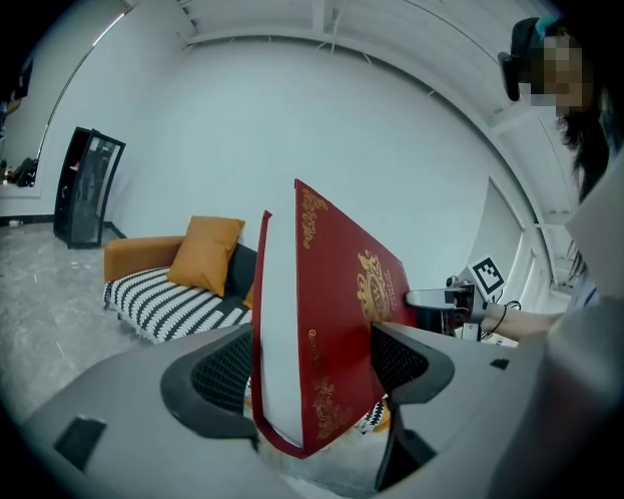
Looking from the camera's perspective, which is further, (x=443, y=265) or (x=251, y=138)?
(x=443, y=265)

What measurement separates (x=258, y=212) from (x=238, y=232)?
0.643 ft

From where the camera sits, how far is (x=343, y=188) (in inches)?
38.88

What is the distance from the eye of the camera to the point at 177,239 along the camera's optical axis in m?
0.81

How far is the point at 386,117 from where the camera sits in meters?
0.90

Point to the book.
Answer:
[330, 323]

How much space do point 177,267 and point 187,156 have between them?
96.6cm

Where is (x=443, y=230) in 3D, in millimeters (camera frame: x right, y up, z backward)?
(1094, 157, -1019)

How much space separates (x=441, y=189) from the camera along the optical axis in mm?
972

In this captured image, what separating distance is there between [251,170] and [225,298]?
87.4 centimetres

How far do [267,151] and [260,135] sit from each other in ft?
0.51

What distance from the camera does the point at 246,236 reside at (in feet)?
3.40

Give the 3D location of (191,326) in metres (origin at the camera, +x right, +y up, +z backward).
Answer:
(-0.513, -0.326, -0.505)

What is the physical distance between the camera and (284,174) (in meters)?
0.98

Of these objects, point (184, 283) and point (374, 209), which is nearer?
point (184, 283)

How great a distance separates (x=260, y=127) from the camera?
0.93 meters

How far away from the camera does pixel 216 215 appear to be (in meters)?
1.01

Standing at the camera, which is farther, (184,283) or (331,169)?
(331,169)
